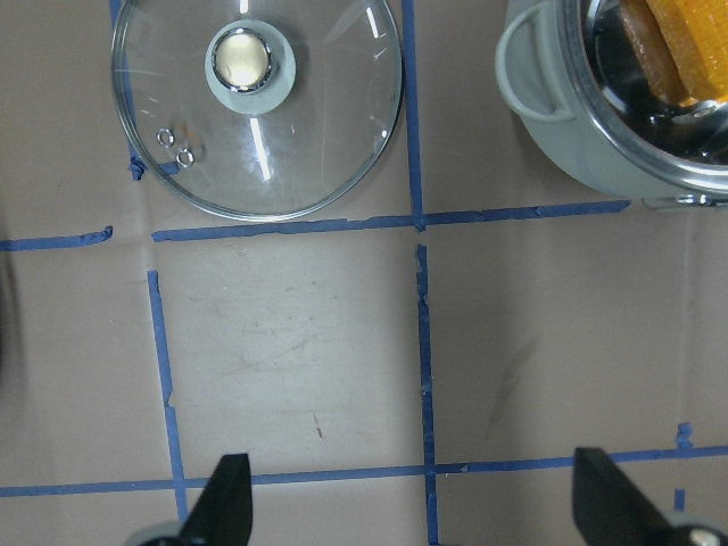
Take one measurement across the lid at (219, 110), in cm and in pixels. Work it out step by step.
Real span ≈ 23.4 cm
Opposite edges: (118, 110), (397, 110)
Apparent span = 397 - 118 = 279 px
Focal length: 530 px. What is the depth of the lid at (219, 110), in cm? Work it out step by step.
Depth = focal length * real span / apparent span = 530 * 23.4 / 279 = 44.5 cm
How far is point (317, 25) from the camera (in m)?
0.431
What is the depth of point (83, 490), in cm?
50.5
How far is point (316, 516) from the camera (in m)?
0.508
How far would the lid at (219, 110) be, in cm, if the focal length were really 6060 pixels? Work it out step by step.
Depth = focal length * real span / apparent span = 6060 * 23.4 / 279 = 508.3 cm
